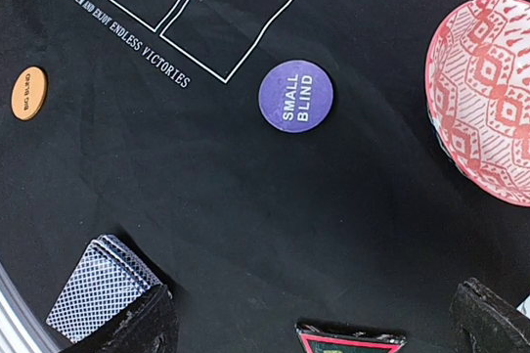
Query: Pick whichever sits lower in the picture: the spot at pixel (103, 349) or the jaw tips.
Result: The spot at pixel (103, 349) is lower in the picture.
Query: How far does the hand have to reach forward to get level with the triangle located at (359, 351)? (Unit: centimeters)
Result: Approx. 4 cm.
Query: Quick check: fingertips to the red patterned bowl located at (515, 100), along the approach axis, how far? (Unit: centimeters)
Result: 12 cm from the fingertips.
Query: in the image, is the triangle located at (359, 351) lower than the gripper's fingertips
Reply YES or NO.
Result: YES.
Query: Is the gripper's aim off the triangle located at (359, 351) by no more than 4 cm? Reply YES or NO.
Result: NO.
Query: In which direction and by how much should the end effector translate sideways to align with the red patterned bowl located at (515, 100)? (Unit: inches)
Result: 5 in to the right, approximately.
